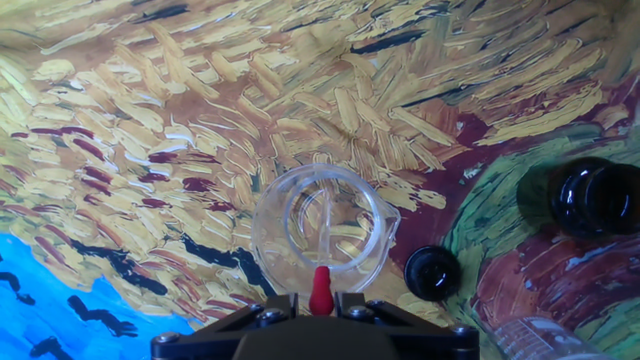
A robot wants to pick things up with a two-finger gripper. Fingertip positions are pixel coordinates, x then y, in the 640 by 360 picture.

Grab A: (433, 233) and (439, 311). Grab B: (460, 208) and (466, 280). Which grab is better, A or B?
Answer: A

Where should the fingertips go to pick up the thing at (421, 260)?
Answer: [[431, 318], [432, 227]]

